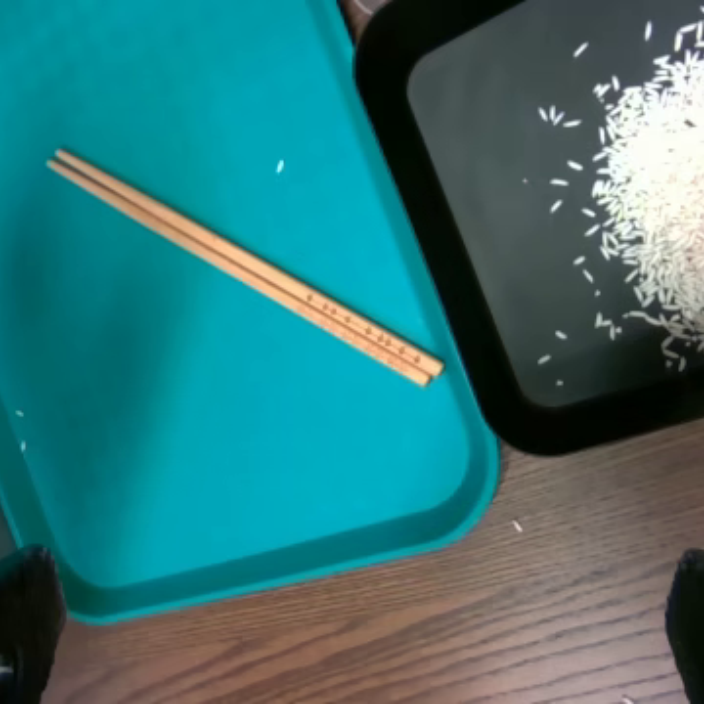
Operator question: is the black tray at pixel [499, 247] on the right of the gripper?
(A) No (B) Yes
(B)
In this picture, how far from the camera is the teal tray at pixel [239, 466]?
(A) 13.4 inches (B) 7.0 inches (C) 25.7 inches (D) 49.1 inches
(A)
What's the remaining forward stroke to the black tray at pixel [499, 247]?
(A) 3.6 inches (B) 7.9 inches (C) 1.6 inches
(B)
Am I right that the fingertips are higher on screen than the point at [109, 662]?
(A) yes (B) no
(A)
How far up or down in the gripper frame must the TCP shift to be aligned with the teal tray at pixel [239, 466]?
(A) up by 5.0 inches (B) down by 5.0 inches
(B)
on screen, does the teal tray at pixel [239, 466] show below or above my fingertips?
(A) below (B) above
(B)
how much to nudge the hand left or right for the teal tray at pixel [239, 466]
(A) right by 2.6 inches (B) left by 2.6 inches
(B)
